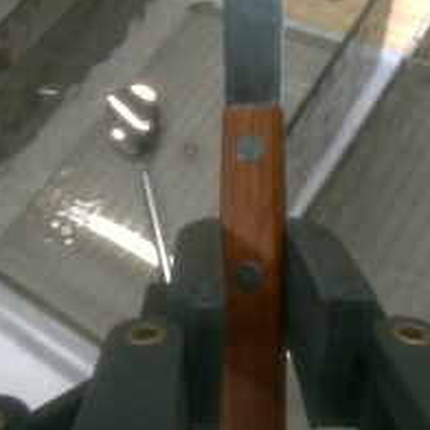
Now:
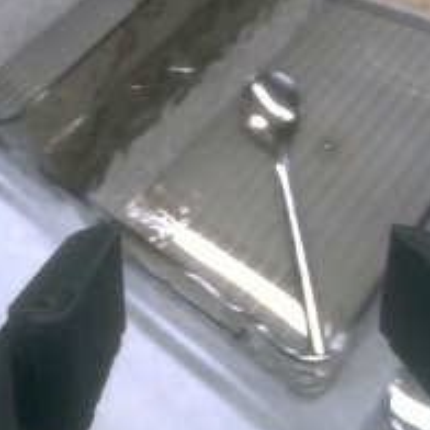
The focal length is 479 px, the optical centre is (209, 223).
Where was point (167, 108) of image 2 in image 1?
[36, 129]
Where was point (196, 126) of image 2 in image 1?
[67, 143]
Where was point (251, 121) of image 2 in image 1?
[113, 136]
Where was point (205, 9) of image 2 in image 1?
[62, 32]
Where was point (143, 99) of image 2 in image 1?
[10, 123]
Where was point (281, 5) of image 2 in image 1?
[146, 19]
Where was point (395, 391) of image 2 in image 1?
hidden
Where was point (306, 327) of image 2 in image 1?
hidden
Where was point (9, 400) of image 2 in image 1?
on the gripper
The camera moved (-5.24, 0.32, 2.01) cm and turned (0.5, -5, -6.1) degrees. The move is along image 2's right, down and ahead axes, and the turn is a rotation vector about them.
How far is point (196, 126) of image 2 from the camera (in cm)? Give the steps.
Match in image 1: (67, 143)
Lens distortion: small
With the camera's turn undone = (67, 143) rotated by (-0.5, 5, 6.1) degrees = (120, 137)
Shift in x = 120 − 196 = -76 px
Pixels from centre = 120 − 209 = -89 px
Depth = (focal length × move right − pixels from centre × move ahead) ÷ shift = (479 × (-5.24) − (-89) × 2.01) ÷ (-76) = (-2509.96 − (-178.89)) ÷ (-76) = -2331.07 ÷ (-76) = 30.7 cm
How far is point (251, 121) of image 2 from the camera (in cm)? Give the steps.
Match in image 1: (113, 136)
Lens distortion: small
With the camera's turn undone = (113, 136) rotated by (-0.5, 5, 6.1) degrees = (165, 134)
Shift in x = 165 − 251 = -86 px
Pixels from centre = 165 − 209 = -44 px
Depth = (focal length × move right − pixels from centre × move ahead) ÷ shift = (479 × (-5.24) − (-44) × 2.01) ÷ (-86) = (-2509.96 − (-88.44)) ÷ (-86) = -2421.52 ÷ (-86) = 28.2 cm
